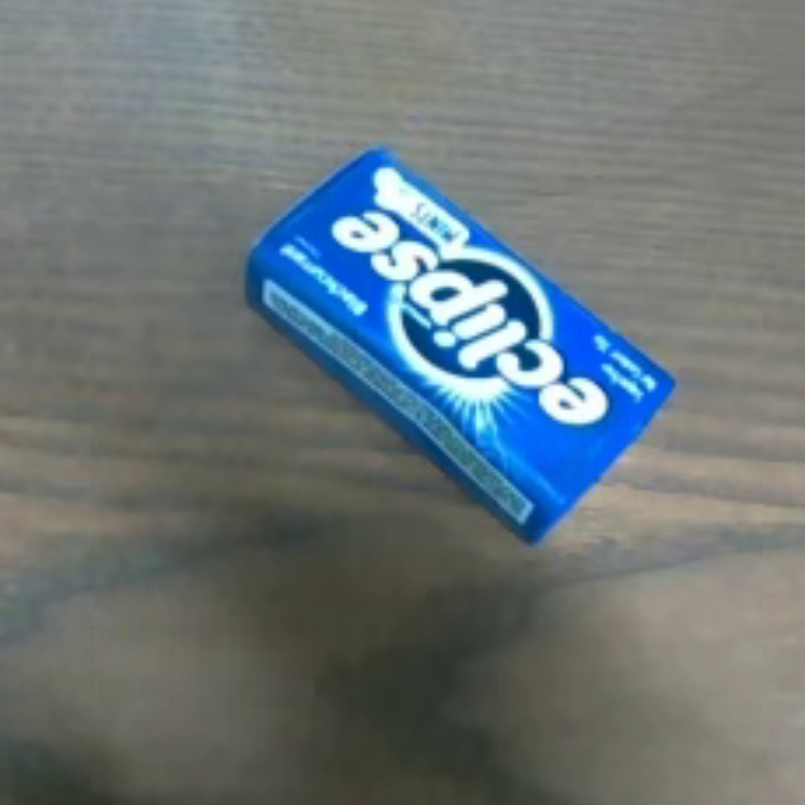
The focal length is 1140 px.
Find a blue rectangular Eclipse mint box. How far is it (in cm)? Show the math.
Location: (442, 330)
Opposite edges: (300, 204), (606, 465)
Size in pixels = sqrt((606 - 300)^2 + (465 - 204)^2) = 402 px
Physical size ≈ 7.6 cm
Depth = focal length * physical size / size in pixels = 1140 * 7.6 / 402 = 21.6 cm
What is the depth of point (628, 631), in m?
0.21
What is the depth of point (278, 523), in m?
0.22
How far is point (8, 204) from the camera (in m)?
0.24
